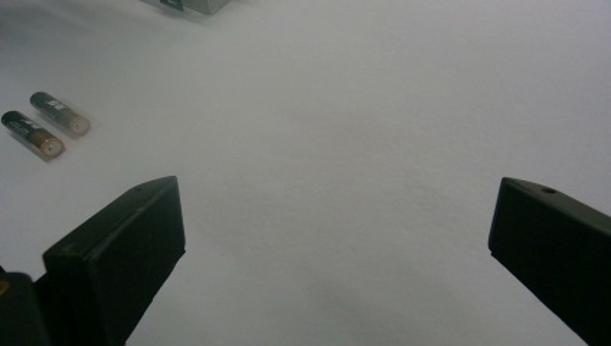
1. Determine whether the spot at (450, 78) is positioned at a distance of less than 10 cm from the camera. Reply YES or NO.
NO
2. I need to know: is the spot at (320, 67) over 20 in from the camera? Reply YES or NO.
NO
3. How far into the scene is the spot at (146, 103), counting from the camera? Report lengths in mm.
About 234 mm
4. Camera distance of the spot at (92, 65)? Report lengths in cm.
About 25.8 cm
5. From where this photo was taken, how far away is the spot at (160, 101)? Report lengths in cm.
About 23.4 cm
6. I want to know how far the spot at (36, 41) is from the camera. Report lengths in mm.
About 277 mm
